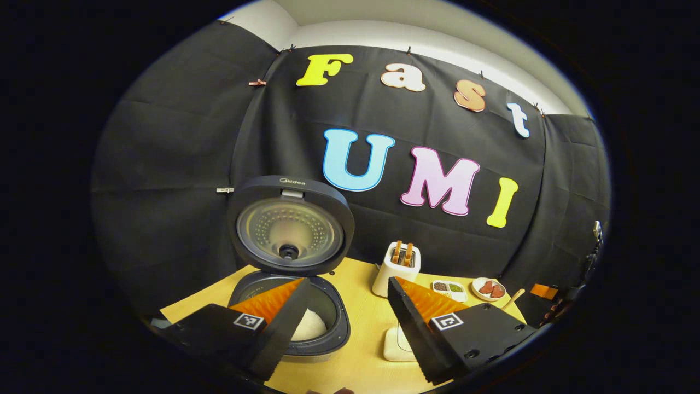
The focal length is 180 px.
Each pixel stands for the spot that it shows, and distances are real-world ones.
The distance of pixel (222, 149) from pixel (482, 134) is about 1417 mm.
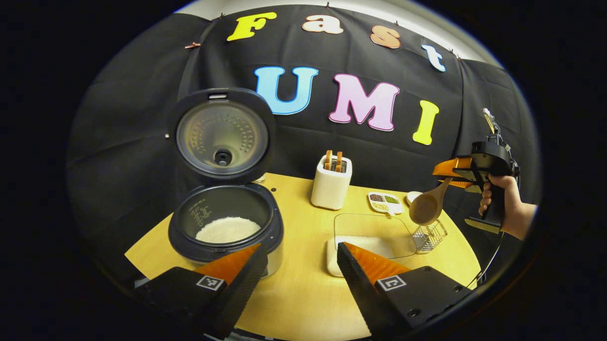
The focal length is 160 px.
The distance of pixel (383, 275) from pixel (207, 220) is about 424 mm.
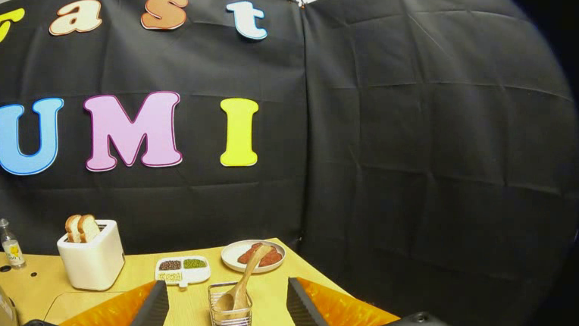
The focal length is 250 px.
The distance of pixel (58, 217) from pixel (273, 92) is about 1148 mm.
